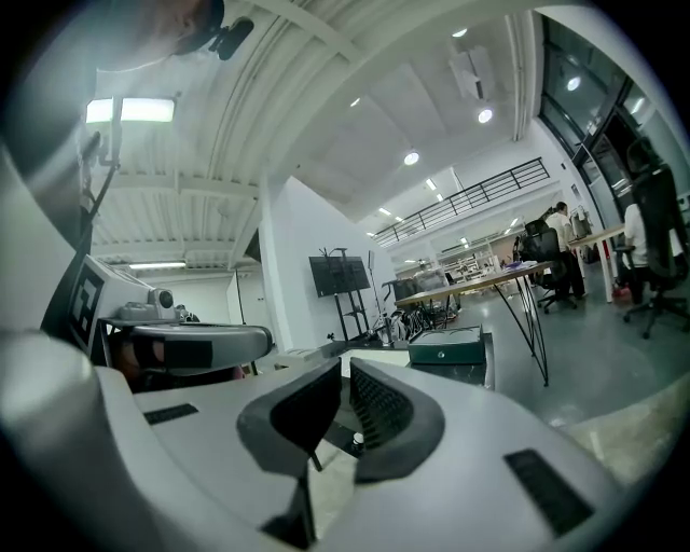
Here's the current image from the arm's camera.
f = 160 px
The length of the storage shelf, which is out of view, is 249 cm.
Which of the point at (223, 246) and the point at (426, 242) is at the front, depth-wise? The point at (223, 246)
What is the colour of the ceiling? The ceiling is white.
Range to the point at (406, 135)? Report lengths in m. Approximately 4.08 meters
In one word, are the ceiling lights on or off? On
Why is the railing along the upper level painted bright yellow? The railing along the upper level is black, not bright yellow.
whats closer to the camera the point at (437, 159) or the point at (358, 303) The point at (358, 303)
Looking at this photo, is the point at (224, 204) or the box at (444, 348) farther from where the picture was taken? The point at (224, 204)
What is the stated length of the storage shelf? 249 cm
